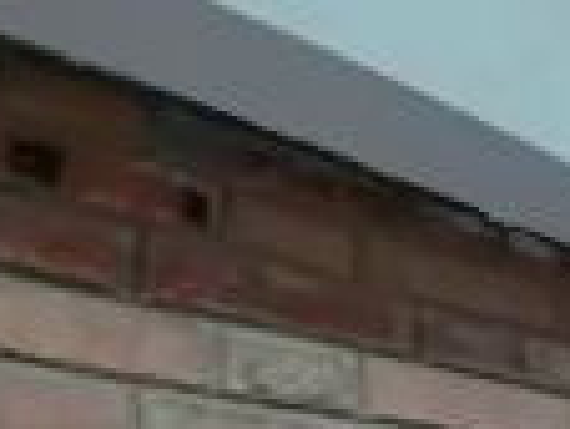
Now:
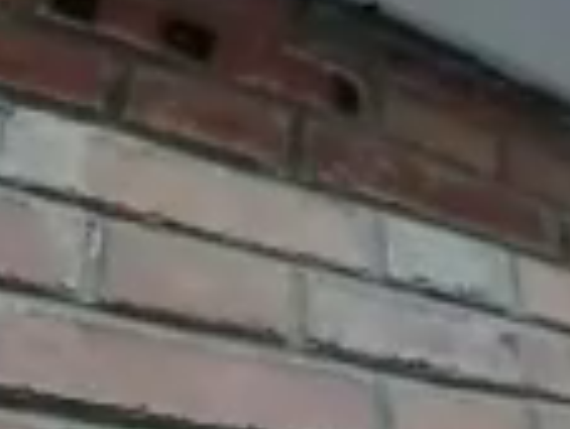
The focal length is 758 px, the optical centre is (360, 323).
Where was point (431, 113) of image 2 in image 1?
[283, 217]
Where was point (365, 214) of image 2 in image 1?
[207, 328]
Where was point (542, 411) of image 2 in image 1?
out of view
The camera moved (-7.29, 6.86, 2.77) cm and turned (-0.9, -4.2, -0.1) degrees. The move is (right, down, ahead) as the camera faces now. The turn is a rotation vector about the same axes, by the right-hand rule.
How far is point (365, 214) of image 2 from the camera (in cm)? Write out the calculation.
Same point in image 1: (207, 328)
Lens distortion: small
With the camera's turn undone = (207, 328) rotated by (0.9, 4.2, 0.1) degrees = (264, 316)
Disparity in y = 316 − 214 = 102 px
Pixels from centre = 316 − 323 = -7 px
Depth = (focal length × move down − pixels from centre × move ahead) / disparity = (758 × 6.86 − (-7) × 2.77) / 102 = (5199.88 − (-19.39)) / 102 = 5219.27 / 102 = 51.2 cm
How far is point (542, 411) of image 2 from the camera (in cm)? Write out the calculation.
Same point in image 1: out of view, so can't triangulate
Depth by eye ≈ 52.9 cm
